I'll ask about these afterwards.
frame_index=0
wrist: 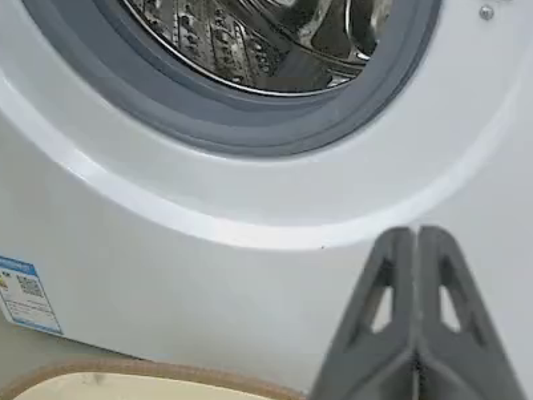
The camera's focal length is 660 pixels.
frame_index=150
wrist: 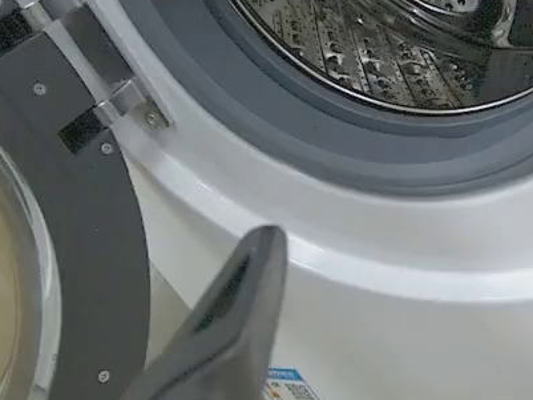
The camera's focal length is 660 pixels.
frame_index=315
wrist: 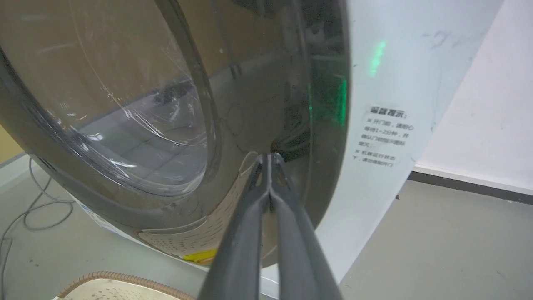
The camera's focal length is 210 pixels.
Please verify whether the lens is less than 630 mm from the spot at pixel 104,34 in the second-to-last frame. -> yes
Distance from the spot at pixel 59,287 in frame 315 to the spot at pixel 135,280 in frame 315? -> 306 mm
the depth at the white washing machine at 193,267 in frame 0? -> 623 mm
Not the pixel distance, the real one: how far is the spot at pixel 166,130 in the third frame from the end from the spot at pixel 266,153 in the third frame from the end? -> 90 mm
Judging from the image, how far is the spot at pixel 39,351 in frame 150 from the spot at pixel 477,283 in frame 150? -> 295 mm
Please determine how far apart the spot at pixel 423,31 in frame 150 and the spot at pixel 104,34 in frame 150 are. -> 379 mm
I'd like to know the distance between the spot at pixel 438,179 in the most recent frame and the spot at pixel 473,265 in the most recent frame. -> 289 mm
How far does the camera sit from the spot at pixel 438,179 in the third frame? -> 725 mm
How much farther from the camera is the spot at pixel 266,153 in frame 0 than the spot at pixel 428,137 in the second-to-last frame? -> 105 mm
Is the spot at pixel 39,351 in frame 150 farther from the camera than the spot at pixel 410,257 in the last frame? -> no
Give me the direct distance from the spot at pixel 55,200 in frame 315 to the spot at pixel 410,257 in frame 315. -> 1135 mm
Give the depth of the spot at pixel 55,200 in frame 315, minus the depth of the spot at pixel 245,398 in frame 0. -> 95 mm
